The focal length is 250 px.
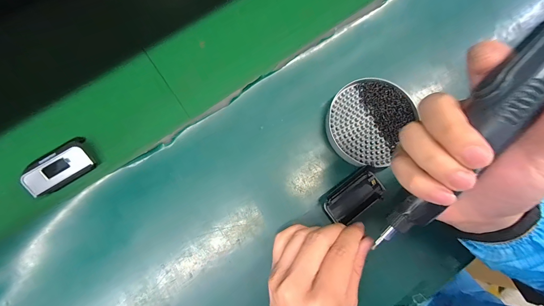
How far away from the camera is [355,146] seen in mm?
321

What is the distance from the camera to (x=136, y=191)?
309 mm

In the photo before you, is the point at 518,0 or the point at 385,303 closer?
the point at 385,303

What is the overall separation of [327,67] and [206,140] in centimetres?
19.1

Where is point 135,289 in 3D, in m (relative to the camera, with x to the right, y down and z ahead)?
(-0.158, 0.158, 0.293)

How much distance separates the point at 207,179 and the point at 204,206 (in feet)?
0.108

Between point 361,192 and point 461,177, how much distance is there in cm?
15.4

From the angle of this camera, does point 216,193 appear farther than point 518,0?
No

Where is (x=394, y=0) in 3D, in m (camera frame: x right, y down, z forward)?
(0.176, -0.220, 0.365)

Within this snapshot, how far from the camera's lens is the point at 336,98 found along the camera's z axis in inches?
13.07

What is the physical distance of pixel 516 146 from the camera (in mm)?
162

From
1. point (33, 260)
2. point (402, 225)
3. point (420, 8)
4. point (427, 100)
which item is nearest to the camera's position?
point (427, 100)

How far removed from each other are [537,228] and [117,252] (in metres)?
0.421

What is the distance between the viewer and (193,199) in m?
0.313

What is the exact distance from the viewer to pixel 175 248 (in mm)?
301

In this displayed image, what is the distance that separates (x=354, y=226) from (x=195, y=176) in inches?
7.69

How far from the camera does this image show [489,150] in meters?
0.153

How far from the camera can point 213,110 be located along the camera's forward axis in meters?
0.330

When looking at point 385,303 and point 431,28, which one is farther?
point 431,28

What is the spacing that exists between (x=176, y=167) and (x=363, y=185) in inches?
9.17

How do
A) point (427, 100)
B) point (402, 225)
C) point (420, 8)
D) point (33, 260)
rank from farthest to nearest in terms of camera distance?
1. point (420, 8)
2. point (33, 260)
3. point (402, 225)
4. point (427, 100)

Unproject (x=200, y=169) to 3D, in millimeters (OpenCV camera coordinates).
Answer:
(-90, 21, 318)

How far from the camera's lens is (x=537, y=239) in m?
0.222
